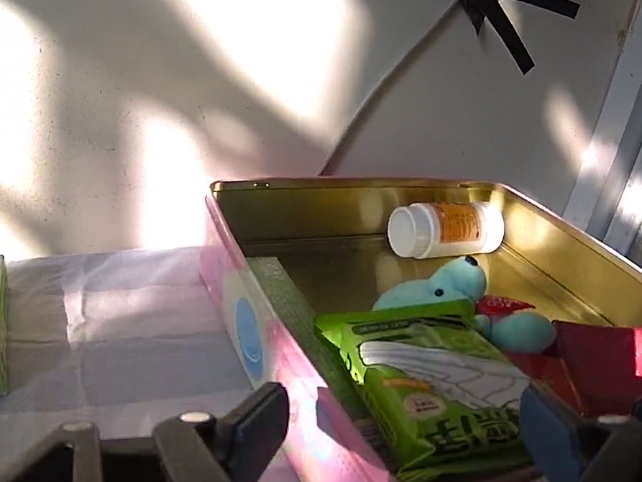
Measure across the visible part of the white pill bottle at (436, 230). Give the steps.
Actual size ≈ 11.9 cm
Endpoints: (386, 231), (505, 229)
Apparent size = √((505 - 386)² + (231 - 229)²) = 119 px
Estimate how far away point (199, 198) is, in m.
0.433
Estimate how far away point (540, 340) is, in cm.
31.9
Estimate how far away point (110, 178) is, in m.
0.380
